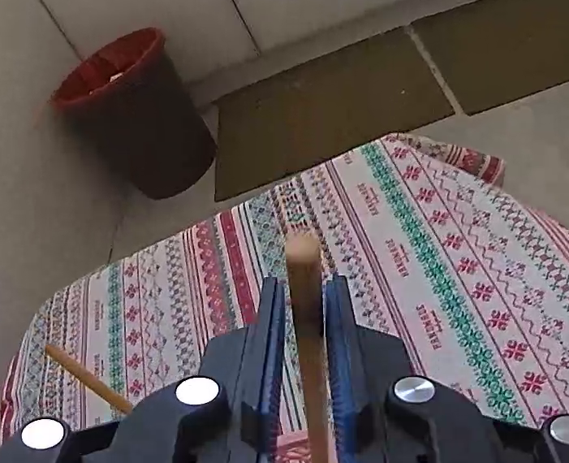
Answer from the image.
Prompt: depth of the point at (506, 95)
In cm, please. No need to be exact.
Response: 85cm.

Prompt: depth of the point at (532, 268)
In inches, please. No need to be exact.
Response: 14in.

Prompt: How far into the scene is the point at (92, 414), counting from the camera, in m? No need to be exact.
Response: 0.44m.

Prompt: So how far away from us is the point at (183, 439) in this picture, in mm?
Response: 75mm.

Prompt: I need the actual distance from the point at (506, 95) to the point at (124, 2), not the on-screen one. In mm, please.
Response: 836mm.

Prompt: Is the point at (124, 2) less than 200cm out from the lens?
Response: Yes.

